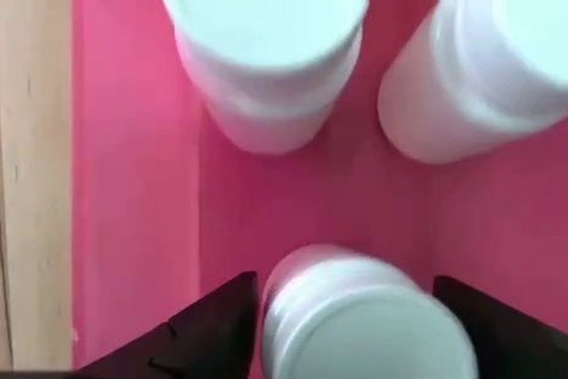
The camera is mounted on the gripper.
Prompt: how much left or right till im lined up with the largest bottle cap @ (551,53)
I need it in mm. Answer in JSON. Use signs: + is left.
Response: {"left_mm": -31}

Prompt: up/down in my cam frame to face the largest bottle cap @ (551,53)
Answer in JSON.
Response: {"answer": "up"}

